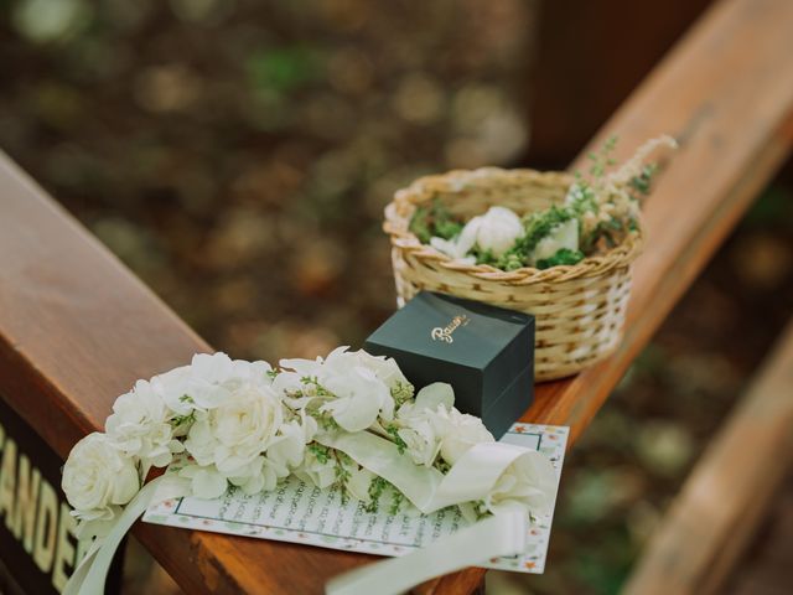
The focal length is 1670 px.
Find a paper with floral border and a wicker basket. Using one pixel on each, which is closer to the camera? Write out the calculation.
Paper with floral border: pixel (352, 521), depth ~ 76.1 cm
Wicker basket: pixel (535, 291), depth ~ 85.3 cm
Comparison: 76.1 < 85.3
Answer: paper with floral border
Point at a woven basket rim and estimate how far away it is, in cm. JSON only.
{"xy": [490, 272], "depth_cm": 85.0}
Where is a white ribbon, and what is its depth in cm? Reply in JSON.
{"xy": [455, 480], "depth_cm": 75.0}
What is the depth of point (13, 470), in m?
0.936
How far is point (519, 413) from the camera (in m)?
0.863
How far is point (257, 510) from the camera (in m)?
0.769
